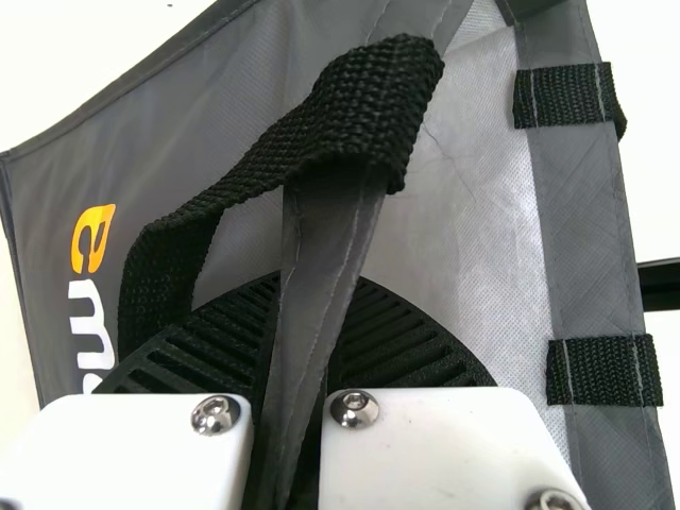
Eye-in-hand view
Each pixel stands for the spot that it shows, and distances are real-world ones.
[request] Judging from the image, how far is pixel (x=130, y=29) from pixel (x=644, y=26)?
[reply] 48.8 cm.
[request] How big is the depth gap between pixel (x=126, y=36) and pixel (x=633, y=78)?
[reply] 12.0 cm.
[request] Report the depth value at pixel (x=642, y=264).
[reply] 35.2 cm.
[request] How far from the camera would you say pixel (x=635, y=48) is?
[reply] 32.3 cm.
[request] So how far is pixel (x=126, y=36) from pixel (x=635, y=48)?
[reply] 48.7 cm.
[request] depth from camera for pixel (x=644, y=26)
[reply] 31.6 cm.
